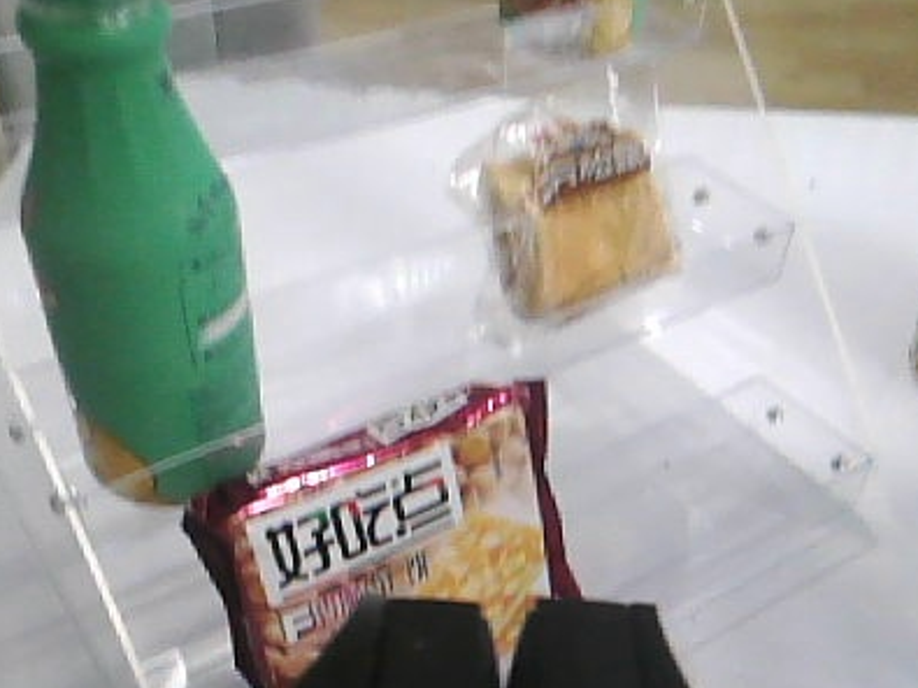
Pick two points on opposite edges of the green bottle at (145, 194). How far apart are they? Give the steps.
Physical size ≈ 6.1 cm
Opposite edges: (21, 228), (221, 174)
Size in pixels = √((221 − 21)² + (228 − 174)²) = 207 px
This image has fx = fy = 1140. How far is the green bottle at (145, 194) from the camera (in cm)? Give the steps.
Depth = focal length × physical size / size in pixels = 1140 × 6.1 / 207 = 33.6 cm
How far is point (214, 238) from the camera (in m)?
0.354
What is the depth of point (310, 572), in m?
0.395
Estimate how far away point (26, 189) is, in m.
0.347
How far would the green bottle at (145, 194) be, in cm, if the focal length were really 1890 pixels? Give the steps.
Depth = focal length × physical size / size in pixels = 1890 × 6.1 / 207 = 55.7 cm
